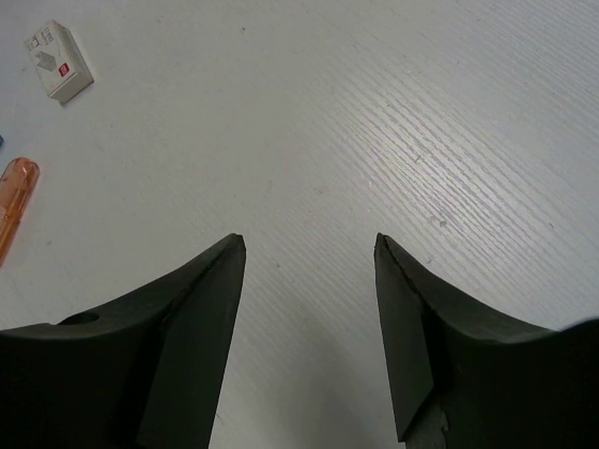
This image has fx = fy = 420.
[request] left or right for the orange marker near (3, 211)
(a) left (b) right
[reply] a
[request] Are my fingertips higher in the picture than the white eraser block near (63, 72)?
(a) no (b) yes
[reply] a
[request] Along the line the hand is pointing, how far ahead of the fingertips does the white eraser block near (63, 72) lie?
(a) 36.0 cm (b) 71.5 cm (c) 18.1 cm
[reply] c
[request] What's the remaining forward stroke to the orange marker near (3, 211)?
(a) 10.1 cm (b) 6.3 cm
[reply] a
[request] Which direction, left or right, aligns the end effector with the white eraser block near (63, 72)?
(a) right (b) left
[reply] b
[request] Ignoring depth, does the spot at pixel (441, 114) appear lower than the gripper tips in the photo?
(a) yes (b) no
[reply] b
